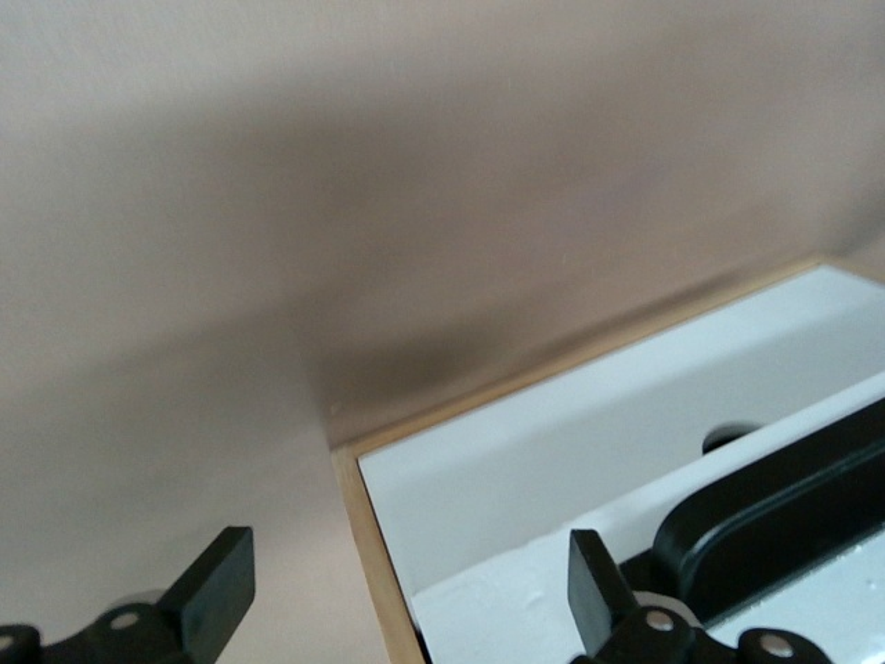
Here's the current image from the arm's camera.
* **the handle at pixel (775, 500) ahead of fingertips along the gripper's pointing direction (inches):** 1.3
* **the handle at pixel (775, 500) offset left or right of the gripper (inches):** right 5.2
